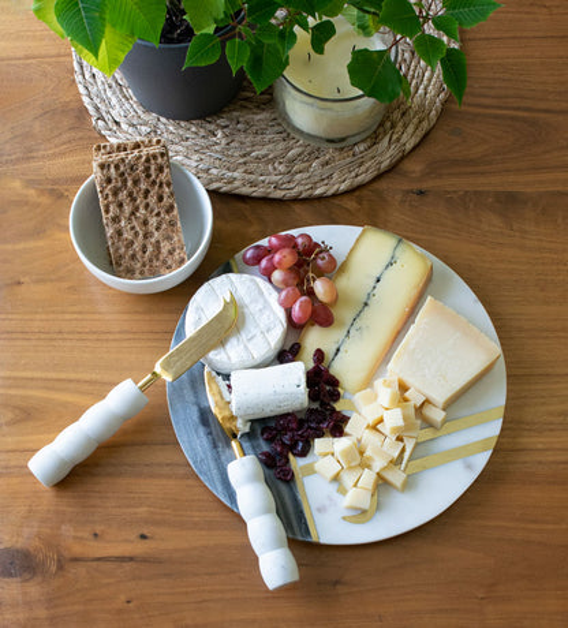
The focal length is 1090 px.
Set the gripper width for the crispbread cracker at (139,212): how wide is it in centimeters?
Roughly 6.6 centimeters.
How wide does the hand have to open to take the cheese knife at (126,400) in centimeters?
Somewhere near 2.8 centimeters.
the hard cheese wedge at (369,306), width
Use centimeters.
Close to 7.4 centimeters.
